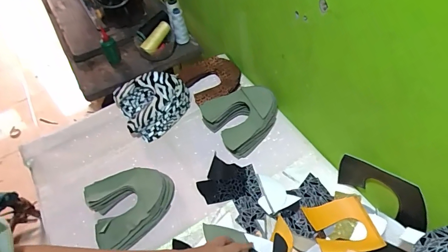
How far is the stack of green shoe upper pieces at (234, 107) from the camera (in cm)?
80.3
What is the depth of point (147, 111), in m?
0.81
